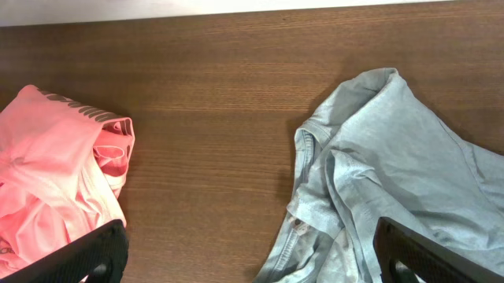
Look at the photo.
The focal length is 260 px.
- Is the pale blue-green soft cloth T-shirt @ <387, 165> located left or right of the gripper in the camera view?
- Right
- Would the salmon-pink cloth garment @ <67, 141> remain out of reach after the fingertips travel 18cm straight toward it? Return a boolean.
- True
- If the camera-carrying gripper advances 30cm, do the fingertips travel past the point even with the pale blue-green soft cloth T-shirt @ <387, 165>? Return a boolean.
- True
